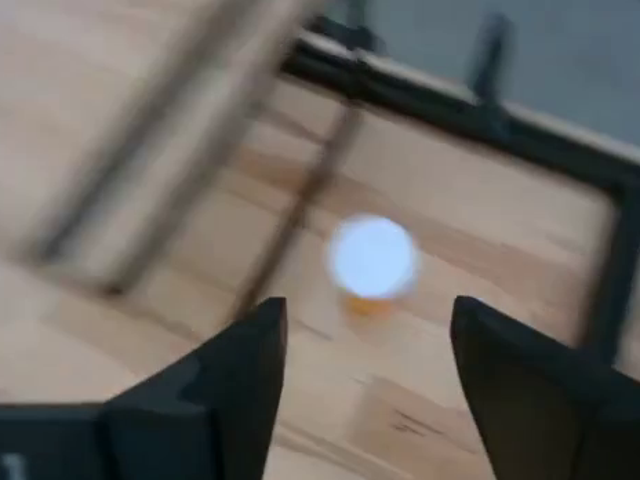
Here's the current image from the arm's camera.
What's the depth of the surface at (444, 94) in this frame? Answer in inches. The depth is 13.4 in.
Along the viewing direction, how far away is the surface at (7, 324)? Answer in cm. It's roughly 30.2 cm from the lens.
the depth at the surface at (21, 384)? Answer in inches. I'd say 11.3 in.
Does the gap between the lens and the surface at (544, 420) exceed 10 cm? no
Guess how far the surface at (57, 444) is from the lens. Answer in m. Maybe 0.036 m.
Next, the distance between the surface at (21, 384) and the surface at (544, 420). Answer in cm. Somewhere around 32.1 cm.
